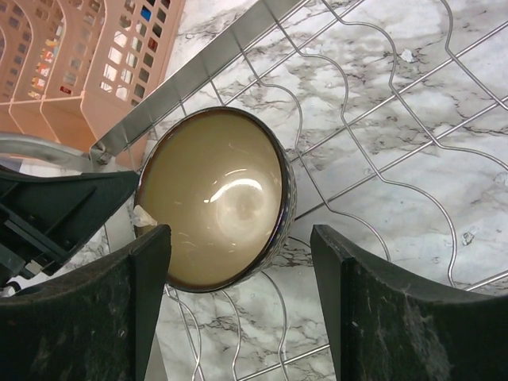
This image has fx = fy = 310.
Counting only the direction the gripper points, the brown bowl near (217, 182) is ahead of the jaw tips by 70 millimeters.
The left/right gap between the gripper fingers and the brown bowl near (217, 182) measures 19 millimeters left.
